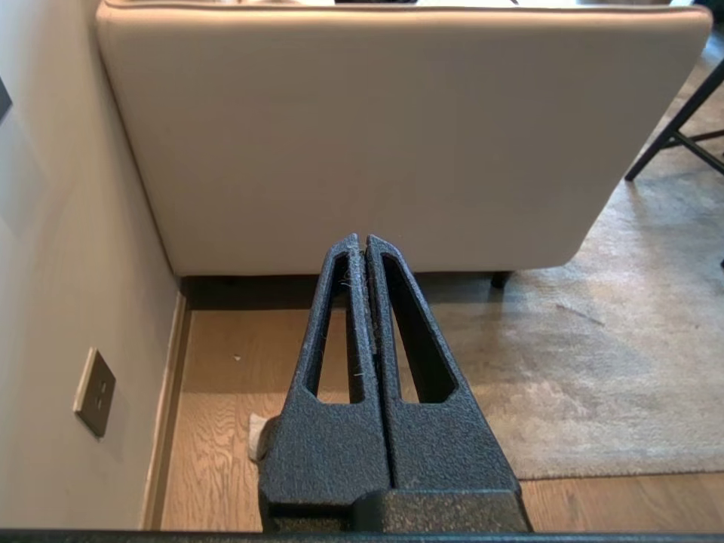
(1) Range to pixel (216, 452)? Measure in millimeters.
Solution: 912mm
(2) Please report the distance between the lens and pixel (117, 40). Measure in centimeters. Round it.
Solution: 60cm
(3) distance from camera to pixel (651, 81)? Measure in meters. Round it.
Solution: 0.76m
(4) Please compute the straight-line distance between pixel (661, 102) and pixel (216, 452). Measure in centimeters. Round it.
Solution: 96cm
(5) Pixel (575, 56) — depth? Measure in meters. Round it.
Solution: 0.71m
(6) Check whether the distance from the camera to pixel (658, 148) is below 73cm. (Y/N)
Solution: N
